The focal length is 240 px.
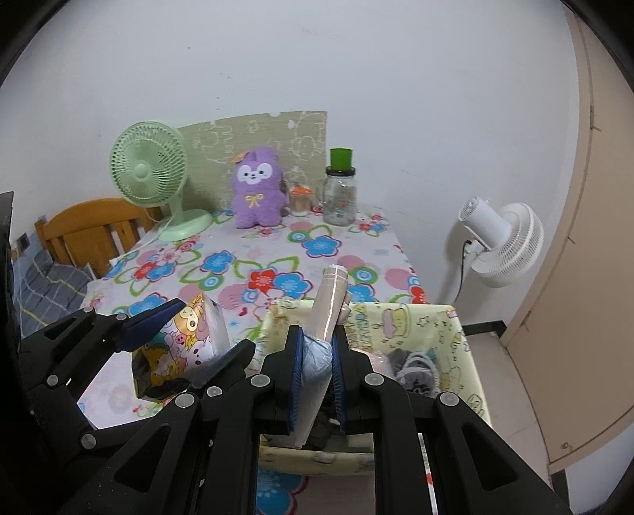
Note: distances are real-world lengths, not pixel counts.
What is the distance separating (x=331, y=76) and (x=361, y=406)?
2.287 feet

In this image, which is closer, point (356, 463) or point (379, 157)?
point (356, 463)

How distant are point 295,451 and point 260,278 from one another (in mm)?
335

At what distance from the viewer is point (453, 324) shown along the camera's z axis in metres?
0.22

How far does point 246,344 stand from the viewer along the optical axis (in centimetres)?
12.8

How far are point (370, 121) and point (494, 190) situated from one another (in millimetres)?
502

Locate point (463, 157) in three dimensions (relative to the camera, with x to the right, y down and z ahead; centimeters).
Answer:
(46.4, -35.7, 60.1)

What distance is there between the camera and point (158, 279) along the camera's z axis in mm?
437

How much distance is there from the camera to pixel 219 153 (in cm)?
61.3

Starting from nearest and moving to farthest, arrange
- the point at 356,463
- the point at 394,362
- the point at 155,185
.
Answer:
the point at 356,463 < the point at 394,362 < the point at 155,185

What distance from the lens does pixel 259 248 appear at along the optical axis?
519 millimetres

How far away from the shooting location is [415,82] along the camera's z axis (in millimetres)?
480

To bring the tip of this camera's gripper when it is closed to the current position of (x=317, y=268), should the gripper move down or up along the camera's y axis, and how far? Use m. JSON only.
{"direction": "up", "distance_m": 0.041}

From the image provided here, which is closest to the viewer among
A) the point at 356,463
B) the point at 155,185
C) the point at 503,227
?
the point at 356,463

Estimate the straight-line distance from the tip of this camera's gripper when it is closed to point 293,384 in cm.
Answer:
5.1

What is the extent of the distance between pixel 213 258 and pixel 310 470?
1.492 ft

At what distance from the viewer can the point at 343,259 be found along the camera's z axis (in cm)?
47.9

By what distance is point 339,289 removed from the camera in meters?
0.12

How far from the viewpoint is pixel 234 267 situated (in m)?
0.47

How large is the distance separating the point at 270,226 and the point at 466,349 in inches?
20.46

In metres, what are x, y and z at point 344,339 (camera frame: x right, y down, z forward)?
(0.013, 0.030, 0.106)

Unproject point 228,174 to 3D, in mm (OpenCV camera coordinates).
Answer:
(-258, -287, 653)

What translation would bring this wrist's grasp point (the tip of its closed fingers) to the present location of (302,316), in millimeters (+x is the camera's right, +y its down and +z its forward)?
(-14, 10, 120)

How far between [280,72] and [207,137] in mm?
279

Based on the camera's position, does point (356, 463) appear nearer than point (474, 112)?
Yes

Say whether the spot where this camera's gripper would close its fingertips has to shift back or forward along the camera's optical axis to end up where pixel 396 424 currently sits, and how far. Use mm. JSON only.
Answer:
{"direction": "back", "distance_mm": 73}

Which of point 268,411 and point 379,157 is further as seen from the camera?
point 379,157
